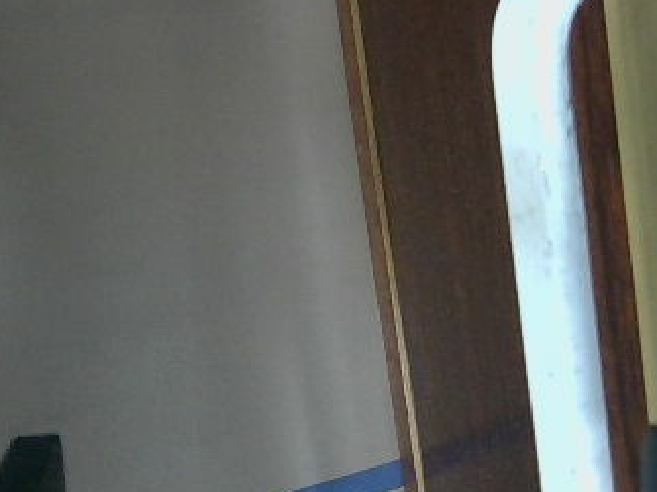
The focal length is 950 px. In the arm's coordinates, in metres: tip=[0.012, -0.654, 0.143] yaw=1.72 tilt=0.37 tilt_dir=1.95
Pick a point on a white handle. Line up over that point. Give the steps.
White handle: at (541, 1)
Where the gripper would land: (156, 287)
Offset right in the image ≈ 0.031 m
Offset up in the image ≈ 0.075 m
Image right, in the arm's axes = (cos(yaw), sin(yaw)) = (cos(1.72), sin(1.72)) = (-0.149, 0.989)
Image up, in the arm's axes = (-sin(yaw), cos(yaw)) = (-0.989, -0.149)
Move = offset right · image right + offset up · image up = 0.031 · (-0.149, 0.989) + 0.075 · (-0.989, -0.149) = (-0.079, 0.019) m
Goal = tip + move = (0.012, -0.654) + (-0.079, 0.019) = (-0.067, -0.635) m
Length of the move = √((-0.079)² + 0.019²) = 0.081 m
Already lined up (within 0.02 m)? 0.081 ≥ 0.02, so no
